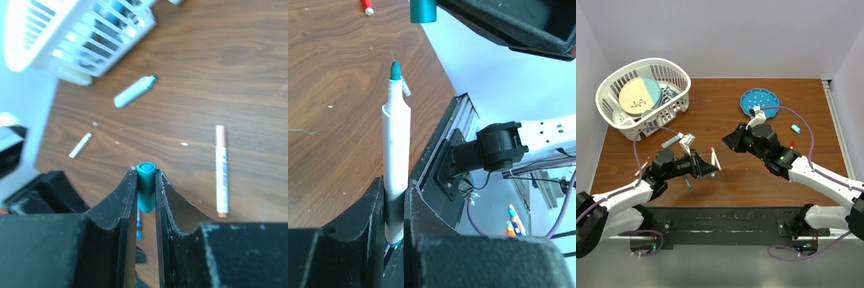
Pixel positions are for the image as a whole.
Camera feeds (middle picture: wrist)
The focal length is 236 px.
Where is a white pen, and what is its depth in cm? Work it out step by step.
Pixel: (395, 149)
Edges: (383, 152), (409, 153)
Apparent size = sqrt((409 - 383)**2 + (153 - 152)**2) = 26 px
Actual size ~ 1.3 cm
Depth = focal length * actual size / apparent size = 236 * 1.3 / 26 = 11.8 cm
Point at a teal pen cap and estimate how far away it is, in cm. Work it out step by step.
Pixel: (423, 10)
Edges: (409, 11), (436, 11)
Apparent size = 436 - 409 = 27 px
Actual size ~ 1.2 cm
Depth = focal length * actual size / apparent size = 236 * 1.2 / 27 = 10.5 cm
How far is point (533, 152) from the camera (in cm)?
41.8
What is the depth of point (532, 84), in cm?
66.0
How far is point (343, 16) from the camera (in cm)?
37.2
